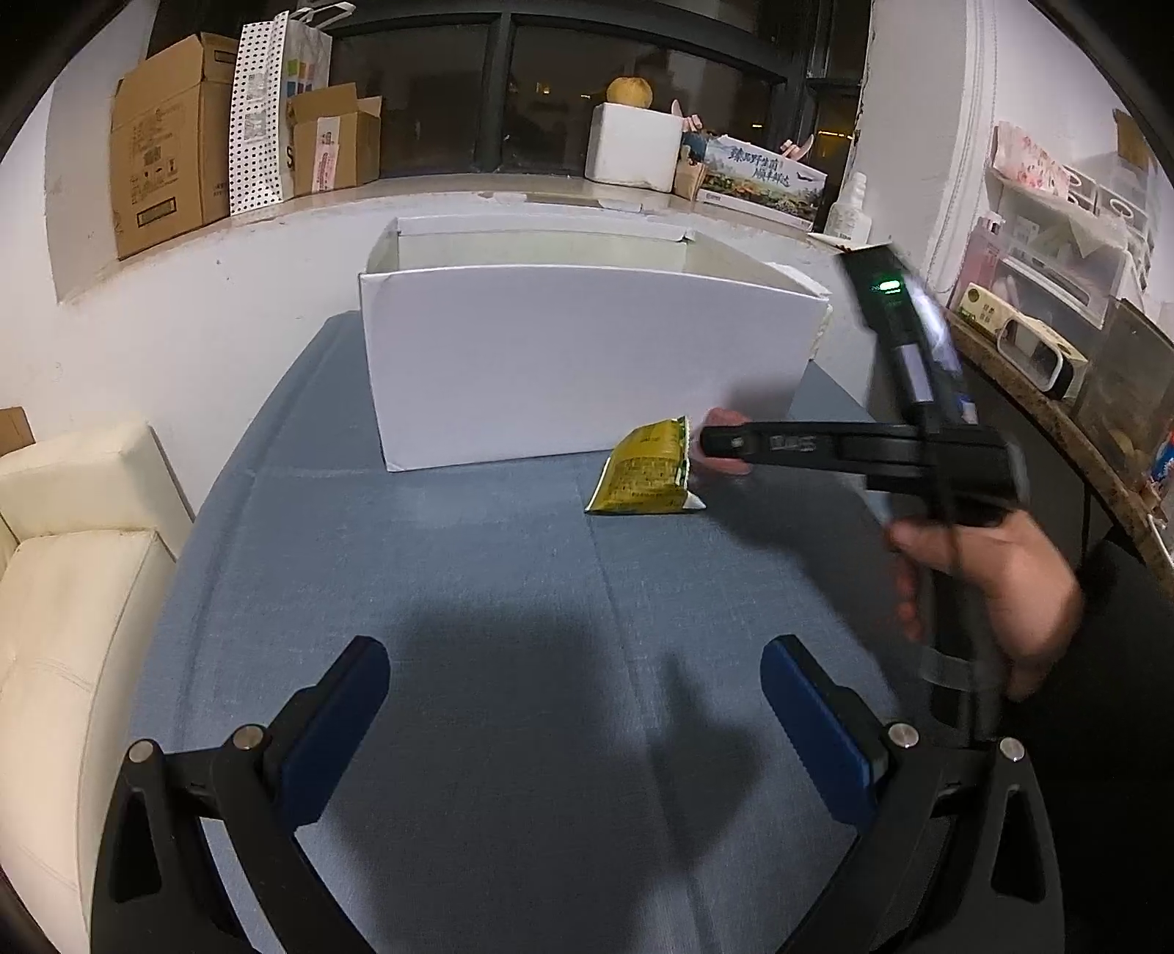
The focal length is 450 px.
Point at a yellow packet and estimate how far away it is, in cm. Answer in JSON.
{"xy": [646, 472], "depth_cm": 23.7}
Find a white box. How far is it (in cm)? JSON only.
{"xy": [633, 147], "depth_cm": 66.3}
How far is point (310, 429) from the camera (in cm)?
27.3
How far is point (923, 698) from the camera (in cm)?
17.6
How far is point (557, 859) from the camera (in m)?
0.122
